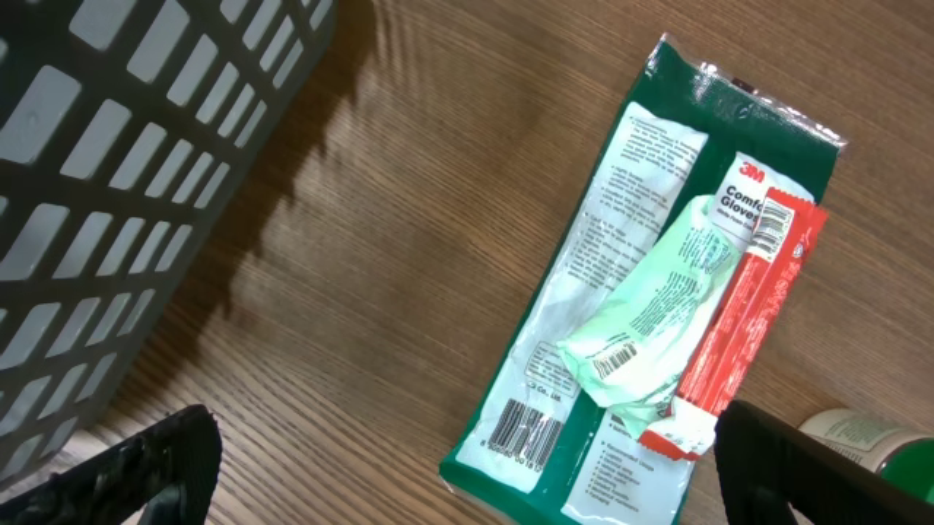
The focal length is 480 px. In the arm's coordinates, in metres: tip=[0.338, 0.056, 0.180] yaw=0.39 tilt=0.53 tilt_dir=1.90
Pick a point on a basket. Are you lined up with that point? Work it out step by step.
Basket: at (118, 174)
Where the gripper would land: (456, 343)
Offset right in the picture ≈ -0.130 m
Offset up in the picture ≈ 0.073 m
Picture right, in the arm's axes = (cos(yaw), sin(yaw)) = (cos(0.39), sin(0.39)) = (0.925, 0.380)
Picture up, in the arm's axes = (-sin(yaw), cos(yaw)) = (-0.380, 0.925)
Move = offset right * picture right + offset up * picture up = -0.130 * (0.925, 0.380) + 0.073 * (-0.380, 0.925) = (-0.148, 0.018) m
New position = tip + move = (0.338, 0.056) + (-0.148, 0.018) = (0.190, 0.074) m
Length of the move = sqrt((-0.148)^2 + 0.018^2) = 0.149 m
Lined up (within 0.02 m)? 0.149 >= 0.02, so no
